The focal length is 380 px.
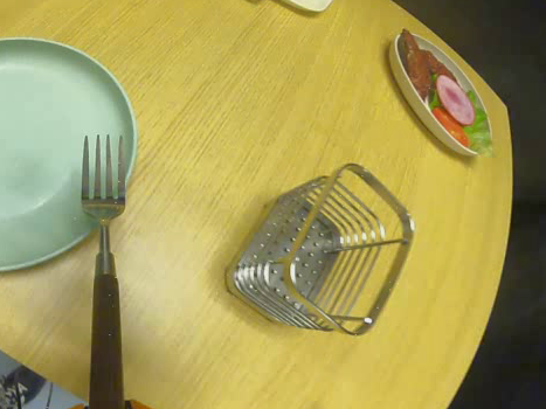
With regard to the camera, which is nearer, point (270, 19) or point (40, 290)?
point (40, 290)

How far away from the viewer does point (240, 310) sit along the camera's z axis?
290 mm

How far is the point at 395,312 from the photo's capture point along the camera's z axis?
360mm

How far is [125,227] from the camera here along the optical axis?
0.874ft

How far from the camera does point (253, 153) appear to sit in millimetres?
334

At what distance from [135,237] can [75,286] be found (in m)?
0.061

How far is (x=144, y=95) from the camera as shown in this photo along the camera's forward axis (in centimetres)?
30.7

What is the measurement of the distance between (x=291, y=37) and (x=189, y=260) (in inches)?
12.43

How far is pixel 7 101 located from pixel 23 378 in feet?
3.117

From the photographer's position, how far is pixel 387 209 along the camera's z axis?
1.271 feet

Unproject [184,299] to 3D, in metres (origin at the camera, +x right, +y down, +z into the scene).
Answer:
(-0.064, 0.081, 0.271)

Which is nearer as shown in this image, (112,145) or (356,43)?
(112,145)

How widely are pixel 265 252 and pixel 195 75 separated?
0.645 feet

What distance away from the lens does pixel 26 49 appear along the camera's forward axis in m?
0.252

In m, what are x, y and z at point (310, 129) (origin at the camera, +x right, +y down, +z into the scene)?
(0.041, -0.083, 0.372)

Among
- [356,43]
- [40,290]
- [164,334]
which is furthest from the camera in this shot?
[356,43]

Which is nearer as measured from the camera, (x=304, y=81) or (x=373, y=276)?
(x=373, y=276)

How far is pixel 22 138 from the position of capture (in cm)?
24.7

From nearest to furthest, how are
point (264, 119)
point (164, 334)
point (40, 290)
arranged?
point (40, 290), point (164, 334), point (264, 119)

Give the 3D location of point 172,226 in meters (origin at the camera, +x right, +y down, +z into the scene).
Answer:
(-0.076, 0.019, 0.283)

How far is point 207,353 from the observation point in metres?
0.269

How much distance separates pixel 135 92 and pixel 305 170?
0.168 meters

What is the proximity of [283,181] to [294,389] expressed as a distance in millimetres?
201
